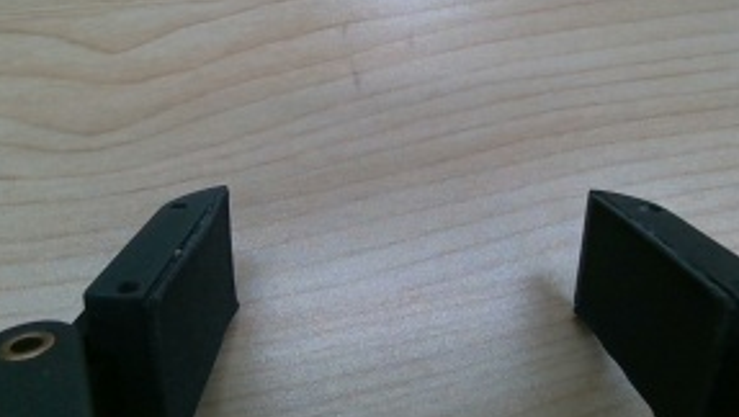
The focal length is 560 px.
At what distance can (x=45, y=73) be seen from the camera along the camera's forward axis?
13.1cm

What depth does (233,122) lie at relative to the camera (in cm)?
12.6

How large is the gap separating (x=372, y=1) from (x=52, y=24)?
0.08 meters

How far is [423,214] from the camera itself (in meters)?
0.12

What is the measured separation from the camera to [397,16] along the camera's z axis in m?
0.14

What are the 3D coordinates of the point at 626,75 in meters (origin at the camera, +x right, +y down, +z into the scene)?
(0.063, -0.033, 0.137)

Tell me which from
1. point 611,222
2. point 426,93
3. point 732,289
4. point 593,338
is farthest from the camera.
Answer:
point 426,93

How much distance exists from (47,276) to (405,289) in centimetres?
7.0

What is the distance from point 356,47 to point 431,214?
1.94 inches

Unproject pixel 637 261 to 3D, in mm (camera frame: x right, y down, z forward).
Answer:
(37, 7, 78)

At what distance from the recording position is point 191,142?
0.12 metres

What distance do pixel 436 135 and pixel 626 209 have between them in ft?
0.17

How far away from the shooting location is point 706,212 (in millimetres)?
119

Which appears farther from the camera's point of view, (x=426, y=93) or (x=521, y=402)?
(x=426, y=93)

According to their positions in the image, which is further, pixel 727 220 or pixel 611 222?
pixel 727 220

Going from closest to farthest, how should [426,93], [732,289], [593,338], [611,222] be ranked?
1. [732,289]
2. [611,222]
3. [593,338]
4. [426,93]

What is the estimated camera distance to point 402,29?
142 mm

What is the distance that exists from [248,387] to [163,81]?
75 mm

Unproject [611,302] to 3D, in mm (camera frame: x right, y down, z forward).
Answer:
(36, 14, 85)

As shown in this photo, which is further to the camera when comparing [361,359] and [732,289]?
[361,359]

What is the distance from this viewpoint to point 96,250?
0.361 feet

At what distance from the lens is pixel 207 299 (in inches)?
3.14

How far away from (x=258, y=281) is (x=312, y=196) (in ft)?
0.07
